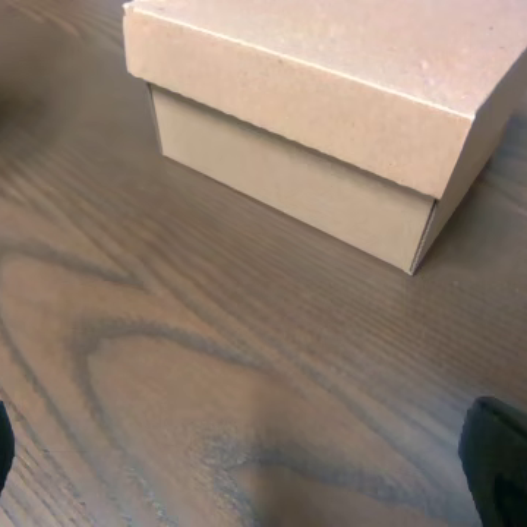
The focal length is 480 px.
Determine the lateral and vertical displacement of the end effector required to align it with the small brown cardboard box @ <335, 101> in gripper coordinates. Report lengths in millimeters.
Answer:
It's 46 mm right and 48 mm up.
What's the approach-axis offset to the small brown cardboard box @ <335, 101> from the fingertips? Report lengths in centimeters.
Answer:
15.4 cm along the approach axis.
